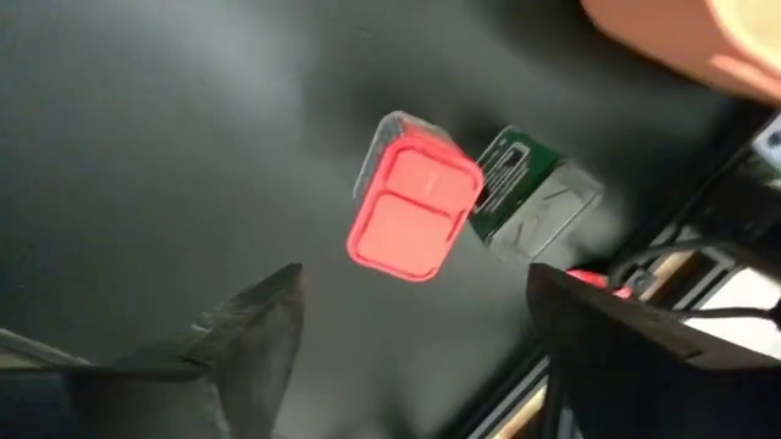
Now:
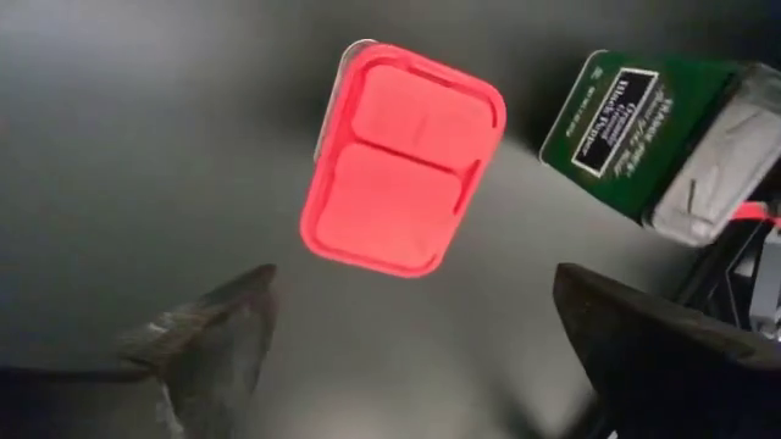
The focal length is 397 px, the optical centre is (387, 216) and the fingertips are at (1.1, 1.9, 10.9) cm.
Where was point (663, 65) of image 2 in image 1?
[533, 146]
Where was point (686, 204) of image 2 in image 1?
[514, 239]
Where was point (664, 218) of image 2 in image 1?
[497, 244]
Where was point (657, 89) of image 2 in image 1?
[524, 161]
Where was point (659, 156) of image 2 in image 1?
[507, 204]
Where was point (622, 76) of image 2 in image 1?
[513, 147]
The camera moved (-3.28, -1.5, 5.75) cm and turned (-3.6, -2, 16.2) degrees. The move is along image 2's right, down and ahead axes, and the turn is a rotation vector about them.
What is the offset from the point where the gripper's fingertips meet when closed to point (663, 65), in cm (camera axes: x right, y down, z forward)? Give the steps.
Match in image 1: (533, 146)
Lens distortion: small
With the camera's turn undone = (533, 146) rotated by (3.6, 2, -16.2) degrees = (522, 78)
Parallax in x = 522 - 663 = -141 px
Pixels from centre = 522 - 387 = 135 px
Depth = (focal length × move right - pixels from centre × move ahead) / parallax = (397 × (-3.28) - 135 × 5.75) / (-141) = (-1302.16 - 776.25) / (-141) = -2078.41 / (-141) = 14.7 cm
Right of the camera ≈ 10.4 cm
Down from the camera ≈ -5.7 cm
Offset = (right, down, depth) - fingertips = (10.4, -5.7, 14.7) - (1.1, 1.9, 10.9) = (9.3, -7.6, 3.8) cm
Is that point where the fingertips would close? no
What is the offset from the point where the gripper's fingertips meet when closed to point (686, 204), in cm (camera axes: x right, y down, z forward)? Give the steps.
Match in image 1: (514, 239)
Lens distortion: small
With the camera's turn undone = (514, 239) rotated by (3.6, 2, -16.2) degrees = (527, 176)
Parallax in x = 527 - 686 = -159 px
Pixels from centre = 527 - 387 = 140 px
Depth = (focal length × move right - pixels from centre × move ahead) / parallax = (397 × (-3.28) - 140 × 5.75) / (-159) = (-1302.16 - 805) / (-159) = -2107.16 / (-159) = 13.3 cm
Right of the camera ≈ 10.2 cm
Down from the camera ≈ -0.4 cm
Offset = (right, down, depth) - fingertips = (10.2, -0.4, 13.3) - (1.1, 1.9, 10.9) = (9.1, -2.3, 2.4) cm
Is that point where the fingertips would close? no
